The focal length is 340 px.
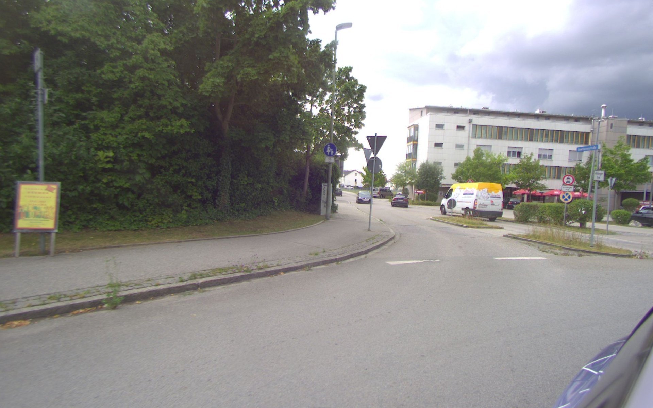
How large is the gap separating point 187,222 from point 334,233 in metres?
4.22

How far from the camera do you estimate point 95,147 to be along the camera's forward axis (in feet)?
26.5

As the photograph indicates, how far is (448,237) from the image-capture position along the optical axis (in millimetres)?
11687

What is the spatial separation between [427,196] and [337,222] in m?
34.2

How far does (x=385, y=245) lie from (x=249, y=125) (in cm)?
601

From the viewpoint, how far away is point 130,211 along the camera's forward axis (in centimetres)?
863

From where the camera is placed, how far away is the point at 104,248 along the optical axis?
646 cm

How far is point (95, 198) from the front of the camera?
8.05 metres

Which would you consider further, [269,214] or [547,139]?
[547,139]

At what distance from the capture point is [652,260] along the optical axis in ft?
28.3

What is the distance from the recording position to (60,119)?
786 cm

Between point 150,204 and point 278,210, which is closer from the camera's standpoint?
point 150,204

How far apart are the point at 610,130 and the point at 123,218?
66300 mm

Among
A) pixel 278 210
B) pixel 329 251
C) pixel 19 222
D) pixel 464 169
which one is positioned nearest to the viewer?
pixel 19 222

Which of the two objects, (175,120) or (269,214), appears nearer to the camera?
(175,120)

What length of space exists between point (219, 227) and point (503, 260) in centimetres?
744

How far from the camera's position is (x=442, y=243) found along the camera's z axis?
404 inches

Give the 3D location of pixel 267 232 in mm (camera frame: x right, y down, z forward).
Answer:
(-1543, 878, 9512)

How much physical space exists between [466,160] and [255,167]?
47.2 m

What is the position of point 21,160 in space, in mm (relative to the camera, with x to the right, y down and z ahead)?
(-6100, -780, 6857)

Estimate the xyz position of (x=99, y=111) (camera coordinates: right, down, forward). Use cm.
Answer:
(-534, -204, 809)

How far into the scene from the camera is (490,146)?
5348 centimetres

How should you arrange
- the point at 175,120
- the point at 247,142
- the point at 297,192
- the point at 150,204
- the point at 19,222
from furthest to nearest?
the point at 297,192 → the point at 247,142 → the point at 150,204 → the point at 175,120 → the point at 19,222
